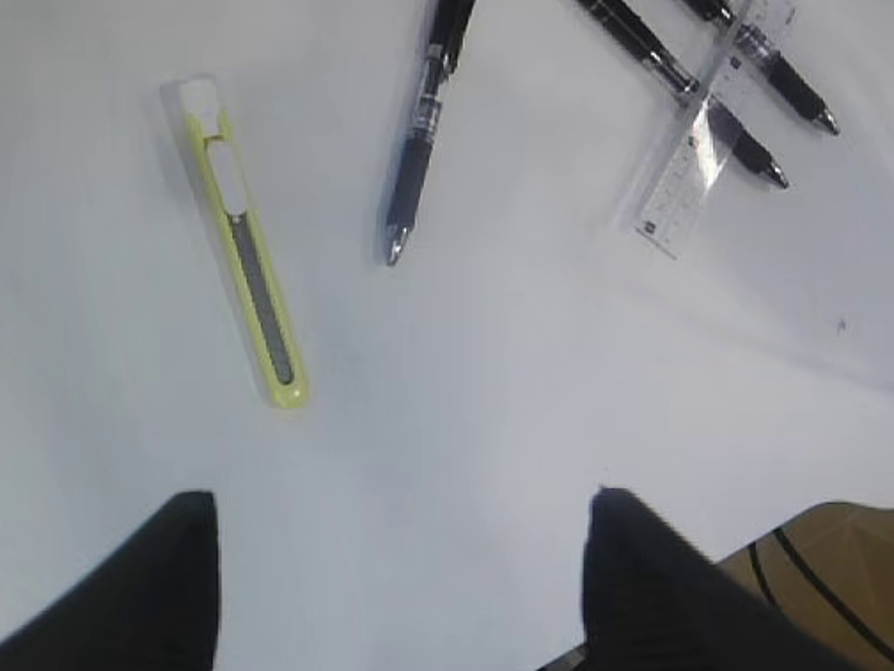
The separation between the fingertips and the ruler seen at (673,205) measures 33.0 cm.
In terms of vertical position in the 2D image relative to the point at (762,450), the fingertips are further down.
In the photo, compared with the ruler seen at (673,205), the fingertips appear lower.
